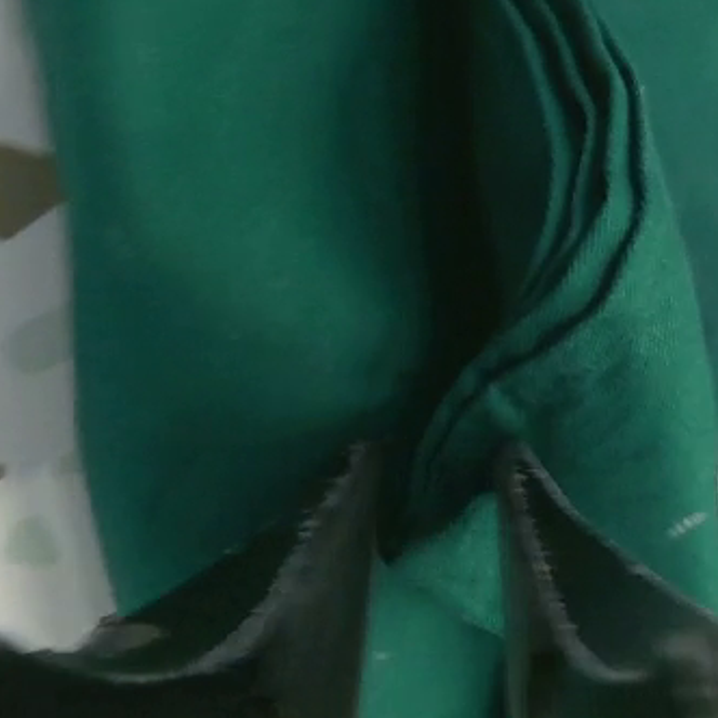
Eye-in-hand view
> How far are the tips of the gripper jaws from the green cloth near 416,100? Tell me briefly.
2.5 inches from the fingertips.
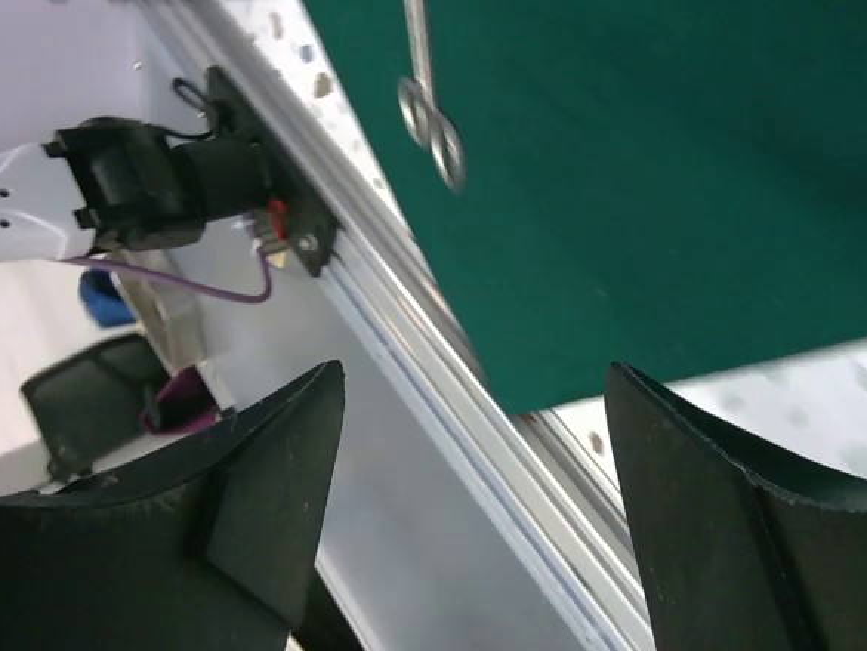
> How far are the tips of the gripper jaws from the dark green drape? Tell me briefly.
5.2 inches from the fingertips.
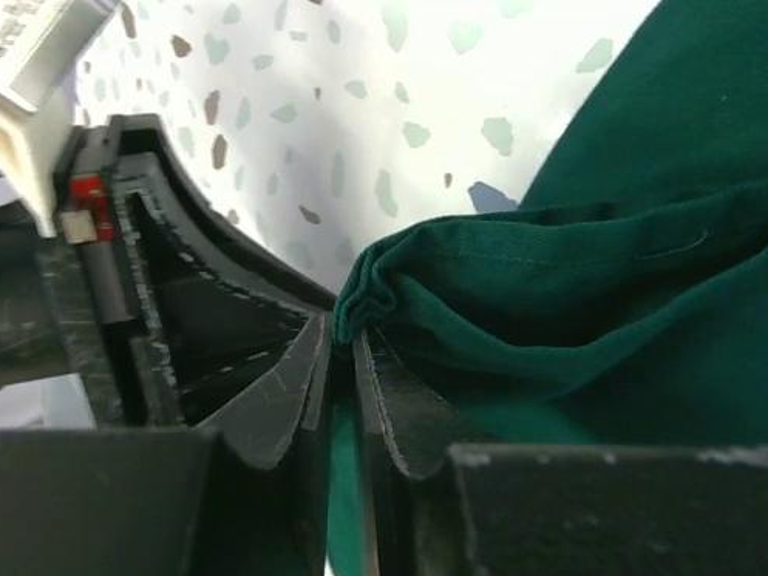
> How far are the tips of the gripper jaws from the green cloth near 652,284? Tell me briefly.
2.8 inches from the fingertips.
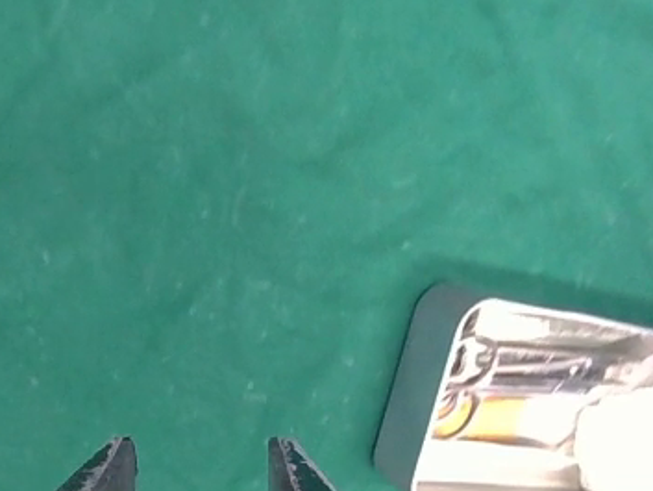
> How far are the tips of the gripper jaws from the green cloth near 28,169? Tell me briefly.
4.6 inches from the fingertips.
